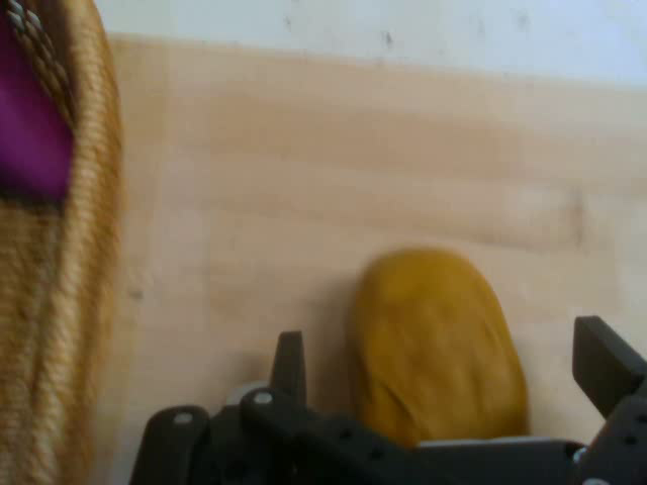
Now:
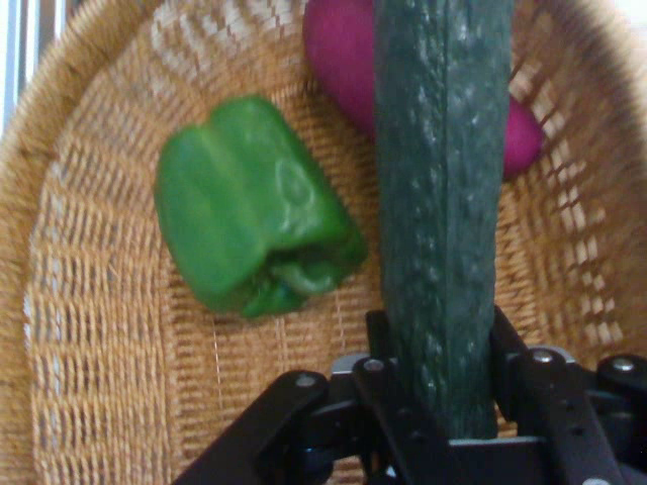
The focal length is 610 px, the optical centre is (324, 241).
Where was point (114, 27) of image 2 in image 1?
out of view
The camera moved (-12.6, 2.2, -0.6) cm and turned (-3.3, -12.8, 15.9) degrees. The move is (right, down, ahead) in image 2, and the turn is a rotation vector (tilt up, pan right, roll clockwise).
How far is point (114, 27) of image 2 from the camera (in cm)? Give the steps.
Same point in image 1: out of view, so can't triangulate
Depth ~ 24.6 cm
